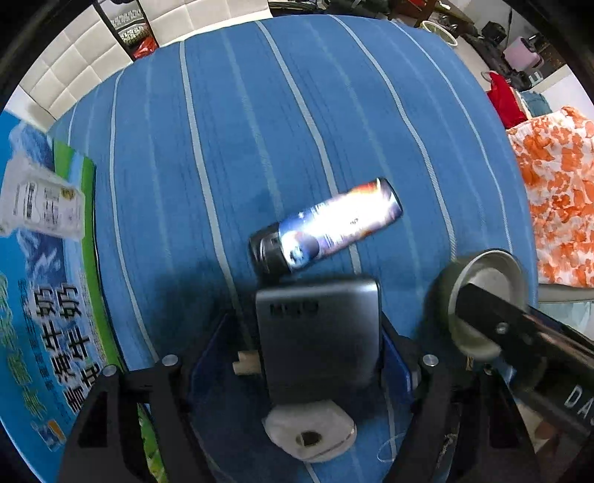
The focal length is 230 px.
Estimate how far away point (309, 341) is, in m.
0.087
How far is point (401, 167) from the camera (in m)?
0.121
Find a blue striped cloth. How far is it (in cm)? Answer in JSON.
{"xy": [260, 112], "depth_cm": 11.7}
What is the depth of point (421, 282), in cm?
12.0
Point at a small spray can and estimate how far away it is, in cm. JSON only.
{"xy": [327, 227], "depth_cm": 10.9}
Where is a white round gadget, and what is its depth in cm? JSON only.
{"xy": [310, 435], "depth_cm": 9.7}
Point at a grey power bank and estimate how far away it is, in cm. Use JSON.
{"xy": [319, 334], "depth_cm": 8.7}
